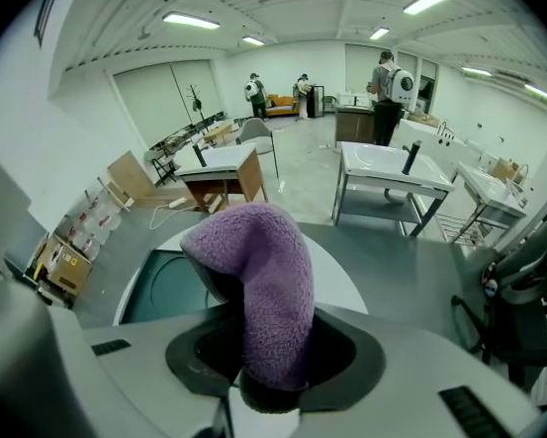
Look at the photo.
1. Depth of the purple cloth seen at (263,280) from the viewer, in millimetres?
79
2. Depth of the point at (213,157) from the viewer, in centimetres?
113.4
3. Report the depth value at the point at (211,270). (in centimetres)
7.5
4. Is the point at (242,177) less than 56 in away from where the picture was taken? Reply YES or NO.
YES
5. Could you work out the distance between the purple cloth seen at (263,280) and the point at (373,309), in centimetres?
92.0
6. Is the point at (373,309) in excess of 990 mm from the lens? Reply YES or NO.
NO
